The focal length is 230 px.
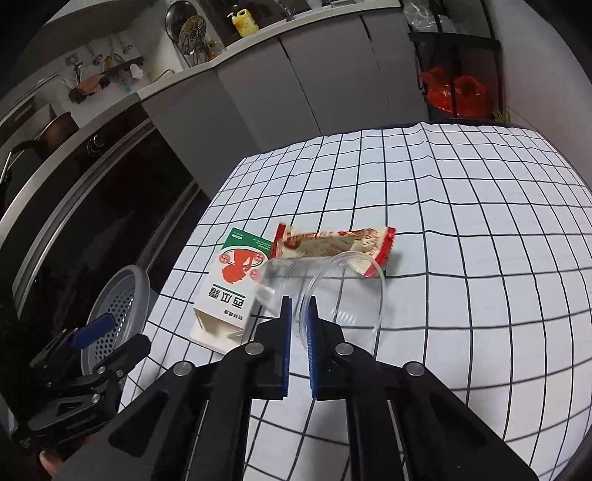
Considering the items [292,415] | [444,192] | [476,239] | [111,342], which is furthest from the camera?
[111,342]

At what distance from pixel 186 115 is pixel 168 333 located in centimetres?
80.7

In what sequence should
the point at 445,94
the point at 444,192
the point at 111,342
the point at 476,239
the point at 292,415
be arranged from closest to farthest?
the point at 292,415 < the point at 476,239 < the point at 444,192 < the point at 111,342 < the point at 445,94

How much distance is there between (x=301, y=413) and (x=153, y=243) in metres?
0.647

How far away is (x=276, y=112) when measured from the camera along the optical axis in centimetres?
95.3

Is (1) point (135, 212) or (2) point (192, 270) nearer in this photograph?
(2) point (192, 270)

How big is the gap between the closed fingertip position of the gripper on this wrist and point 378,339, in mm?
75

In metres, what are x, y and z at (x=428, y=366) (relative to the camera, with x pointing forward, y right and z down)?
(0.129, 0.094, 0.082)

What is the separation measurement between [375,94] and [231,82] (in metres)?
0.669

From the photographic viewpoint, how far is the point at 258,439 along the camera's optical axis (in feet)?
0.453

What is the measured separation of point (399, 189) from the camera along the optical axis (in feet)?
0.816

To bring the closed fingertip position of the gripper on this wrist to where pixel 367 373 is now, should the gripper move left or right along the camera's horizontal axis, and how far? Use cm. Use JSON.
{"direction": "right", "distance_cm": 2.2}

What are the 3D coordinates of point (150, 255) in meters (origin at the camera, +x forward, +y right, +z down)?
(0.578, -0.441, 0.009)

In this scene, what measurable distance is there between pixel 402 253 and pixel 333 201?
0.393ft

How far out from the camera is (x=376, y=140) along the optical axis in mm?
341

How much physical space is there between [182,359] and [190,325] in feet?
0.145

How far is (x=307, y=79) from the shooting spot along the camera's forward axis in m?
0.784

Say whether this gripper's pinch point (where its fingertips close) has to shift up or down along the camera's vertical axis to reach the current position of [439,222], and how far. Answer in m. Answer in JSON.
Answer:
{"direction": "up", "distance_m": 0.067}

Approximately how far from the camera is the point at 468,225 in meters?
0.183

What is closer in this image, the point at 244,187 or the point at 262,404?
the point at 262,404

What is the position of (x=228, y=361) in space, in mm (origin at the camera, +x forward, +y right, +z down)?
(70, -24, 38)

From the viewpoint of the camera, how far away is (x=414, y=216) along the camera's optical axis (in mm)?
215

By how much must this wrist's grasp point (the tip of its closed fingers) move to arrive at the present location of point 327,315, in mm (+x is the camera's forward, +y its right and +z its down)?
(62, 25, 18)

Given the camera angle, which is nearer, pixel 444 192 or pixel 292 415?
pixel 292 415

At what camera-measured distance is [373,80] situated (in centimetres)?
71.8

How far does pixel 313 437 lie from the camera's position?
0.127 m

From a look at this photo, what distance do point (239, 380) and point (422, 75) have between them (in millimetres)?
933
